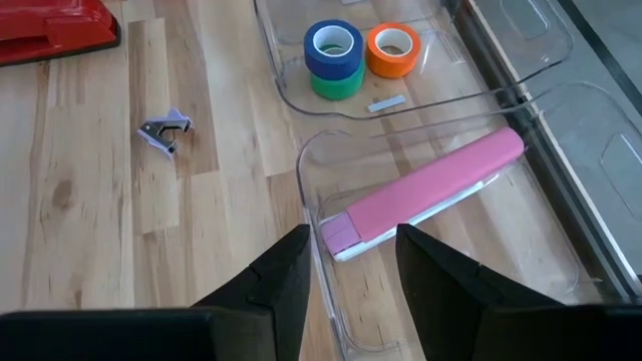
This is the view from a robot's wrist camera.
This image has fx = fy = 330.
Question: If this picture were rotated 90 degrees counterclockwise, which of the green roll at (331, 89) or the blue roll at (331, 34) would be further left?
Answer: the blue roll

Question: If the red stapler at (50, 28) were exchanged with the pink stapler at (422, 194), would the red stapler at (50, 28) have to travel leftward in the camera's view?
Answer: no

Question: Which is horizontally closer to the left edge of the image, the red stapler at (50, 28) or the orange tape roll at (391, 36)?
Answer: the red stapler

